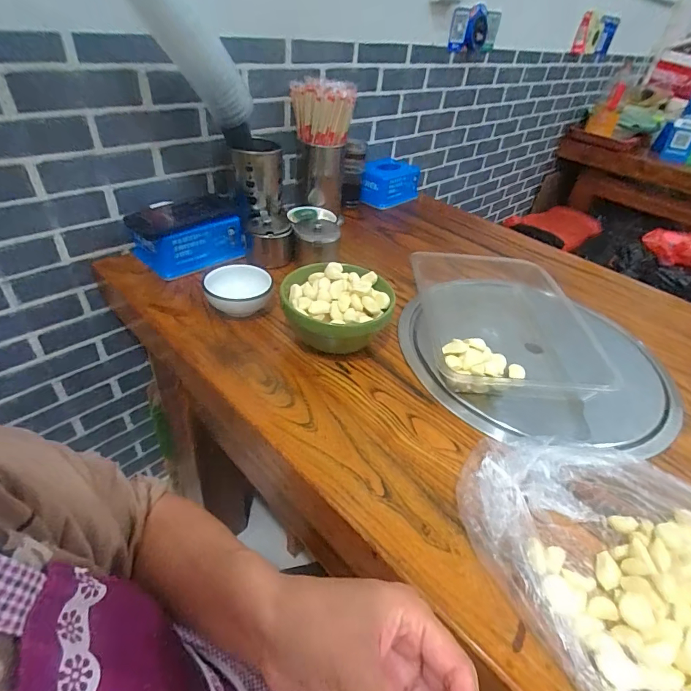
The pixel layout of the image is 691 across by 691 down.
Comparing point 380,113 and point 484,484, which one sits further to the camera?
point 380,113

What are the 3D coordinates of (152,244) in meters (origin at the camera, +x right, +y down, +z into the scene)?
(-0.300, -0.158, 0.639)

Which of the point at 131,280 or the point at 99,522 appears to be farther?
the point at 131,280

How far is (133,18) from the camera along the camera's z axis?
0.53 m

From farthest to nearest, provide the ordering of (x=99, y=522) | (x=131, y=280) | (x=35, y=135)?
(x=131, y=280), (x=35, y=135), (x=99, y=522)

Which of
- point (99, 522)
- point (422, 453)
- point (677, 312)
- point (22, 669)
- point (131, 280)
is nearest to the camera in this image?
point (22, 669)

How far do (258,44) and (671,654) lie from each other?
3.053 ft

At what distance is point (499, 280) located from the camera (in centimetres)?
73.2

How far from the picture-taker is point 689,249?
5.353ft

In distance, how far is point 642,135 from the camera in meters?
1.90

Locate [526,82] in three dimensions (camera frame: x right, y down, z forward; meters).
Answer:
(0.651, -0.946, 1.476)

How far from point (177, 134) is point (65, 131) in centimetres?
16.7

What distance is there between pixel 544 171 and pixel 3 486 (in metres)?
2.33

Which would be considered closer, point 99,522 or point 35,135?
point 99,522

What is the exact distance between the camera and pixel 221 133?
697mm

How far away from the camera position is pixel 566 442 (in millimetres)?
453

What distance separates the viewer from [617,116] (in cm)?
193.8

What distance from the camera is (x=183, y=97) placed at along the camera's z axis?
64.3cm

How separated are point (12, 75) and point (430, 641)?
71.9 cm

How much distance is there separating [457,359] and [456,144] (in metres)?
1.08

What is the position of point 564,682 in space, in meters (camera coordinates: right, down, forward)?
(0.163, 0.251, 0.306)

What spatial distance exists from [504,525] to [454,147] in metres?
1.28

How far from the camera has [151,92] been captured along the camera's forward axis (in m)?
0.62
